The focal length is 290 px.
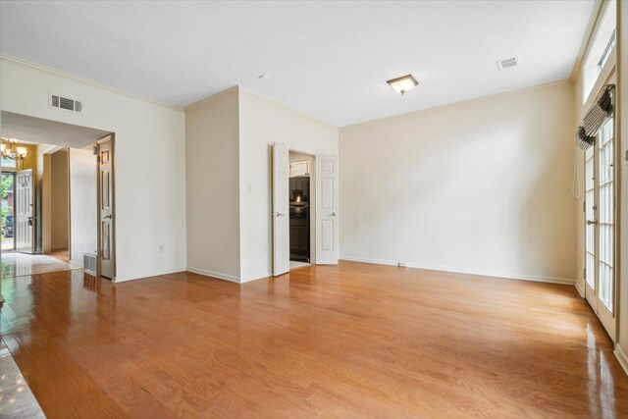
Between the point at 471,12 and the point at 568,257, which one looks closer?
the point at 471,12

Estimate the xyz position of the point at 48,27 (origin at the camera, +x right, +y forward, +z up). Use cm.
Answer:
(-270, 294, 185)

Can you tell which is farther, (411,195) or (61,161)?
(61,161)

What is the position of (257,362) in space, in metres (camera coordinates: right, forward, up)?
(-0.41, 2.12, -1.12)

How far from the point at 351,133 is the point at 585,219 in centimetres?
419

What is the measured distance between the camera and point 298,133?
5555 mm

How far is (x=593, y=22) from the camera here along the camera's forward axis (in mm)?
2859

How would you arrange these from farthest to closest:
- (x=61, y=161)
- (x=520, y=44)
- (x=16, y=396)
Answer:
(x=61, y=161), (x=520, y=44), (x=16, y=396)

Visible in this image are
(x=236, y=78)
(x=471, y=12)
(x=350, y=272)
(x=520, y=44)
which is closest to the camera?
(x=471, y=12)

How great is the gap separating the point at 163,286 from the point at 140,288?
285mm

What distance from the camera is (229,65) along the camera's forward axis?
12.2 ft

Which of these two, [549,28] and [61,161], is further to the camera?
[61,161]

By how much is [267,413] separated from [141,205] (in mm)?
4252

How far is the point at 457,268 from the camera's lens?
16.6ft

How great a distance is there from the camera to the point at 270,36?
10.2 feet

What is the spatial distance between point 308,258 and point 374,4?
481 cm

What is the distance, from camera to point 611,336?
2.42 metres

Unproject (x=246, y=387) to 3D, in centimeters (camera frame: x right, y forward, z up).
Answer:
(-42, 182, -112)

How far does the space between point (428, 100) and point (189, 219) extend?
468 cm

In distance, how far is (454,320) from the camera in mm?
2922

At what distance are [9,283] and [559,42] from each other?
808 cm

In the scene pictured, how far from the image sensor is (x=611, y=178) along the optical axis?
2623 mm

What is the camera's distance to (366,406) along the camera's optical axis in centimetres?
164
